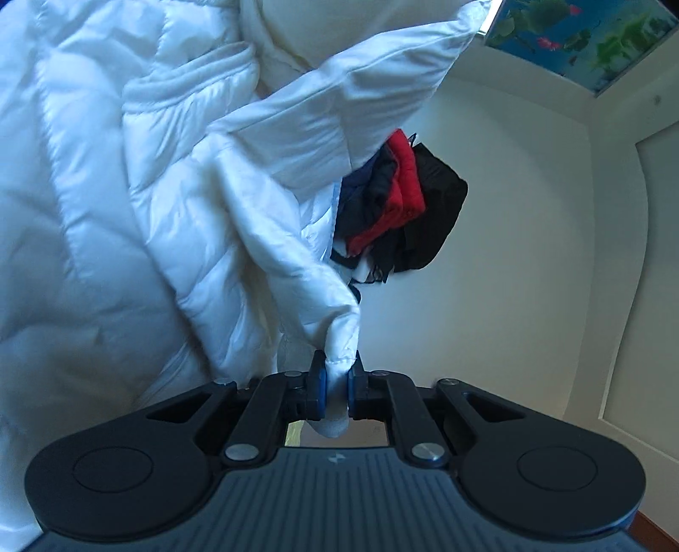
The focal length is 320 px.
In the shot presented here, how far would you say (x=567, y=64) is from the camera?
149.0 cm

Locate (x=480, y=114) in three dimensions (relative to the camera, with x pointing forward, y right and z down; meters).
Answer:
(2.184, 1.191, -1.395)

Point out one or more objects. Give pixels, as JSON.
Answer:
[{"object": "white puffer jacket", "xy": [127, 191]}]

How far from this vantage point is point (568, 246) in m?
2.134

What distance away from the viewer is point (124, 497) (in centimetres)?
3.8

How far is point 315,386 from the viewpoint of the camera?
0.101m

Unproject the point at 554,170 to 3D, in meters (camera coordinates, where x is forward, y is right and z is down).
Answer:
(2.139, 1.874, -0.966)

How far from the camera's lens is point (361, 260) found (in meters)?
1.794

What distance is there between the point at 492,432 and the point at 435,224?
1696 millimetres

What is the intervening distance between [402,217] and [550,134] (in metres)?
1.952

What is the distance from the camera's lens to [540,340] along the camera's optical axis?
2153 mm

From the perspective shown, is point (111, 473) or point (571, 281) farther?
point (571, 281)

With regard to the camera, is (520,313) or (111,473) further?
(520,313)

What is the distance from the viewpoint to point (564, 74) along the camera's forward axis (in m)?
1.622

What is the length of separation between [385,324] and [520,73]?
7.655 feet

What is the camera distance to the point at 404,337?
7.188 feet

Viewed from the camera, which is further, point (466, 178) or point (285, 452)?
point (466, 178)

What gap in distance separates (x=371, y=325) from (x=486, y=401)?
84.47 inches
